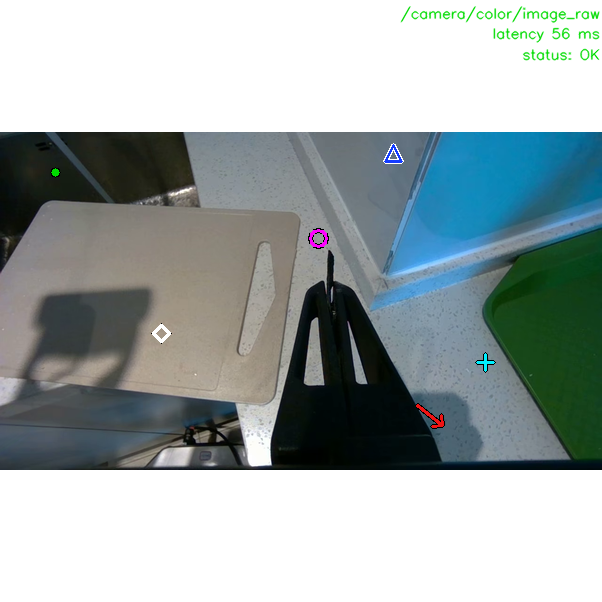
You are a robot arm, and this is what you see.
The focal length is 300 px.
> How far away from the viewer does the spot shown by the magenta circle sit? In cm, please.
40.1 cm
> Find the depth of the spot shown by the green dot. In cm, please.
65.2 cm
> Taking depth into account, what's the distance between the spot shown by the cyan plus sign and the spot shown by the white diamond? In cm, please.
36.1 cm
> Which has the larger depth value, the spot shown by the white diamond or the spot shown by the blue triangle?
The spot shown by the white diamond
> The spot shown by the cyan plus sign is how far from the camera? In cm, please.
32.3 cm
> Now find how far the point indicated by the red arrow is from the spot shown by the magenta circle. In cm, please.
25.8 cm
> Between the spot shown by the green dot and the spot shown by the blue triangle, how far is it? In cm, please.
75.2 cm
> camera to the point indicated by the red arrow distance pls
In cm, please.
29.9 cm
